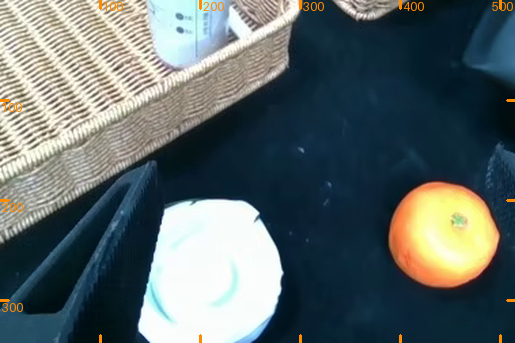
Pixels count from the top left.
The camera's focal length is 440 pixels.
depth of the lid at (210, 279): 281 millimeters
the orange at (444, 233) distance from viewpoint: 295 millimeters
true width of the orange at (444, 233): 71 millimeters
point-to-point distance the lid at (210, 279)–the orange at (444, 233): 158 millimeters
